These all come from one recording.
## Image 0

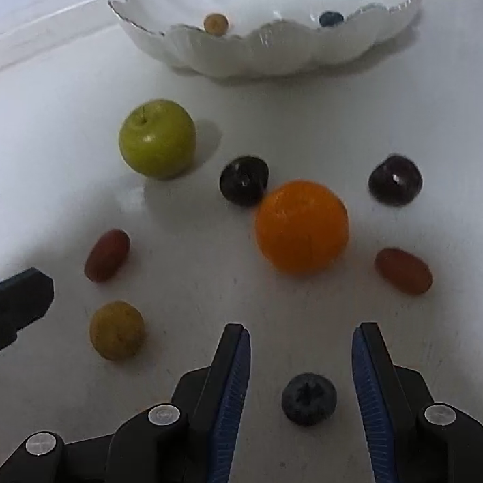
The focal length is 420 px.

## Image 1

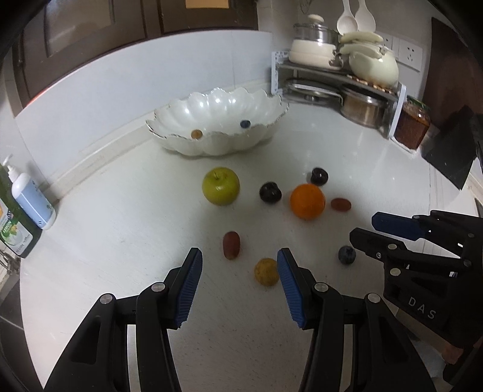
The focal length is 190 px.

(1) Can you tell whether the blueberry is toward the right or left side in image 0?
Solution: Right.
